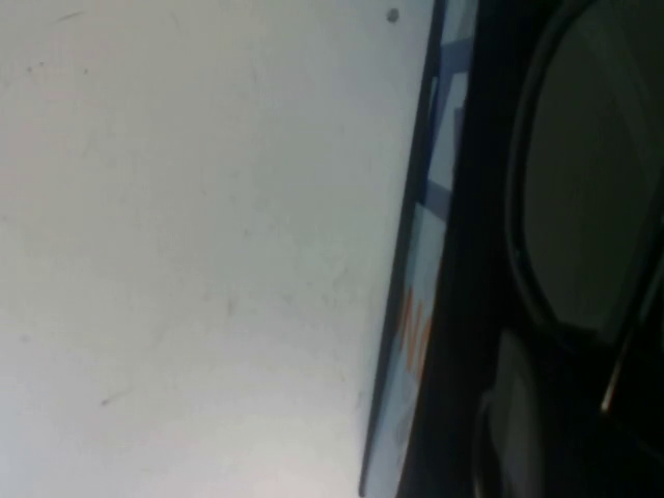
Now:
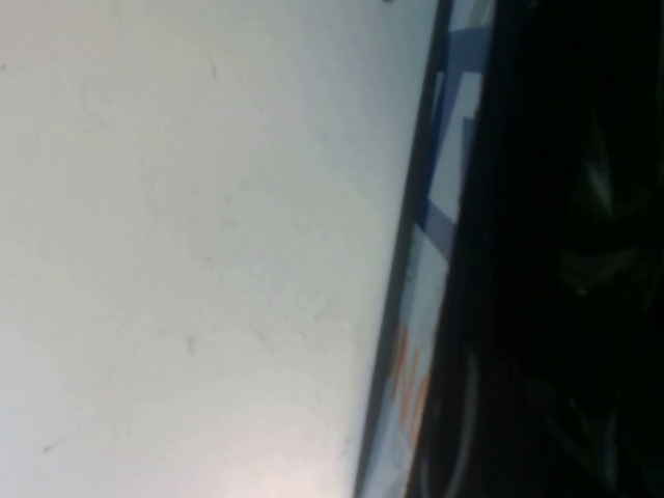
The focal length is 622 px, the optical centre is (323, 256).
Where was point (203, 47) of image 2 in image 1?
[244, 59]
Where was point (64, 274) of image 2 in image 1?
[126, 248]
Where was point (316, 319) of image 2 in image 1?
[335, 285]
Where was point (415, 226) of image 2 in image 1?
[416, 204]
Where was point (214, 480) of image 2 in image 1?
[247, 429]
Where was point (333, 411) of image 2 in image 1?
[349, 366]
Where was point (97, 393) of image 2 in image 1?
[149, 351]
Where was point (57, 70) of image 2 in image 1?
[125, 77]
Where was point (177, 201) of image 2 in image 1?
[221, 186]
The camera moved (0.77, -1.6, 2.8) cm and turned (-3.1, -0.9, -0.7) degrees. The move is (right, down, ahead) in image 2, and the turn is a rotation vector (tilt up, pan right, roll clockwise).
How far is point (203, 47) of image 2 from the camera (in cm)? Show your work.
In image 1: (244, 59)
Lens distortion: small
Without the rotation = (244, 59) rotated by (3.1, 0.9, 0.7) degrees = (255, 21)
Shift in x = 255 - 203 = 52 px
Pixels from centre = 255 - 323 = -68 px
Depth = (focal length * move right - pixels from centre * move ahead) / shift = (622 * 0.77 - (-68) * 2.8) / 52 = (478.94 - (-190.4)) / 52 = 669.34 / 52 = 12.9 cm
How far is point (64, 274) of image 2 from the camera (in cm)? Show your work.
In image 1: (126, 248)
Lens distortion: small
Without the rotation = (126, 248) rotated by (3.1, 0.9, 0.7) degrees = (137, 212)
Shift in x = 137 - 64 = 73 px
Pixels from centre = 137 - 323 = -186 px
Depth = (focal length * move right - pixels from centre * move ahead) / shift = (622 * 0.77 - (-186) * 2.8) / 73 = (478.94 - (-520.8)) / 73 = 999.74 / 73 = 13.7 cm
